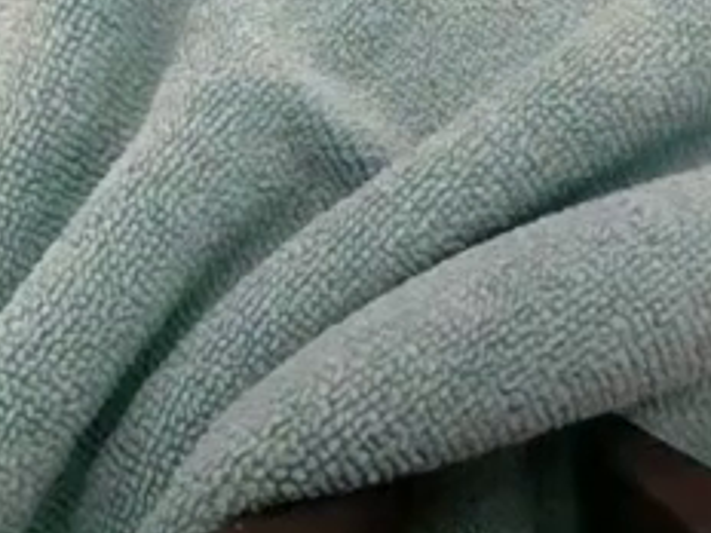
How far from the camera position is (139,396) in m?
0.101

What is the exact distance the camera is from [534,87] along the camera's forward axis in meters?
0.107

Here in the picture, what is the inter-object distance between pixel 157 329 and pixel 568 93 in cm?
5.0

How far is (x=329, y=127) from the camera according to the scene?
0.108 metres

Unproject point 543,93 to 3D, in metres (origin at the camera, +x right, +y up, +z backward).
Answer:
(0.020, 0.018, -0.106)

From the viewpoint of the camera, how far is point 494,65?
11.3 centimetres

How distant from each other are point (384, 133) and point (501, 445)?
0.036 metres

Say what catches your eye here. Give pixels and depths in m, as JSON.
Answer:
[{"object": "towel", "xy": [424, 136], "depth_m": 0.109}]

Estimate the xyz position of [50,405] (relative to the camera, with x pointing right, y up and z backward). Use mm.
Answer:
(-30, -14, -98)

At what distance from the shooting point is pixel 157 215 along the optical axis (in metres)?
0.103

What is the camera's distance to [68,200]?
10.8cm

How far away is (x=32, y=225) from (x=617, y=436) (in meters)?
0.064

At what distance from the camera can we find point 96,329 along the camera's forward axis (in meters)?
0.100

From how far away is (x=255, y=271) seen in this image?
0.103m

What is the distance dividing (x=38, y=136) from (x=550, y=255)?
56 mm
